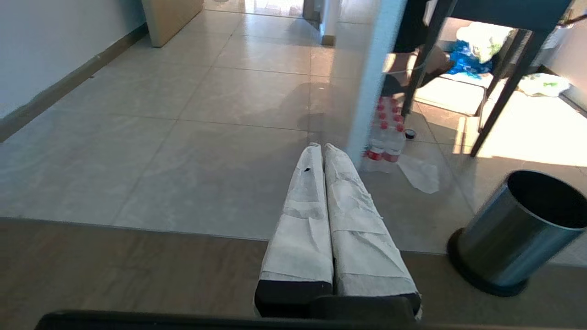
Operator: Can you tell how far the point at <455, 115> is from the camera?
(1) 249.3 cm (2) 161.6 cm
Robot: 2
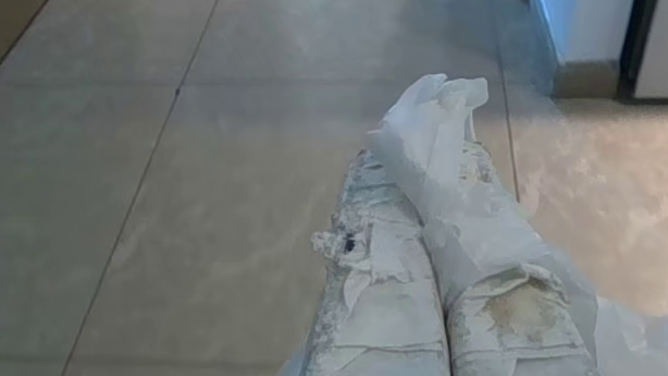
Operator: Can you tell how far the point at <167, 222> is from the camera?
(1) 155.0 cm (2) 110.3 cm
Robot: 2
